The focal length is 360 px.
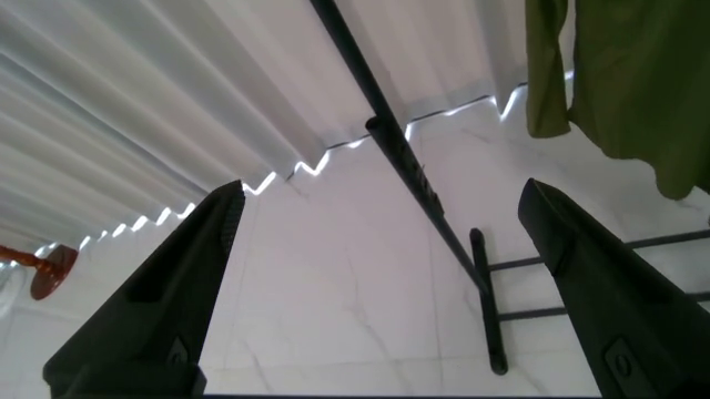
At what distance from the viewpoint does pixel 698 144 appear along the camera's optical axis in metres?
0.42

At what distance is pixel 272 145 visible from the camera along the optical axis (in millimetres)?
1505

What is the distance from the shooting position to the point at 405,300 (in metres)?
1.11

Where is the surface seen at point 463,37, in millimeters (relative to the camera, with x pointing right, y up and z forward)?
(351, 521, 1137)

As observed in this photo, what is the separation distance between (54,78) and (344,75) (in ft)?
3.15

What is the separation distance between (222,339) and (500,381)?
0.99m

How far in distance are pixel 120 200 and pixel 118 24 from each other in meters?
1.02

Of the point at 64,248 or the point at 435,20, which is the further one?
the point at 64,248

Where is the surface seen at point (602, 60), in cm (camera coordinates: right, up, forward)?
(33.1, 18.6, 47.0)

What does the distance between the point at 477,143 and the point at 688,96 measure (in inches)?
35.10

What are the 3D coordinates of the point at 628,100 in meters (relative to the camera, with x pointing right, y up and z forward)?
(0.364, 0.133, 0.469)

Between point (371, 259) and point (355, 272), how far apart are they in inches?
2.71

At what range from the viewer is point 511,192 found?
113.1cm

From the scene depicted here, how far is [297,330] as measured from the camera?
1.24 m

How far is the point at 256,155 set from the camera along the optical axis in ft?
4.92

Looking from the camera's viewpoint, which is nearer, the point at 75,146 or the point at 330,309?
the point at 330,309

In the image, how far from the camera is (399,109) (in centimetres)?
138.7

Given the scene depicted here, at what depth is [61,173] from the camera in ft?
5.23

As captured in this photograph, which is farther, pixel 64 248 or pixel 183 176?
pixel 64 248

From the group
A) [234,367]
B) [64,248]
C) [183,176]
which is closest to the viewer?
[234,367]

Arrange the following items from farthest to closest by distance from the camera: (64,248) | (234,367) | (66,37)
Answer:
(64,248), (234,367), (66,37)

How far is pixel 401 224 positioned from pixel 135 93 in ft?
3.39

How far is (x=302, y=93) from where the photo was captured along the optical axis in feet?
4.47
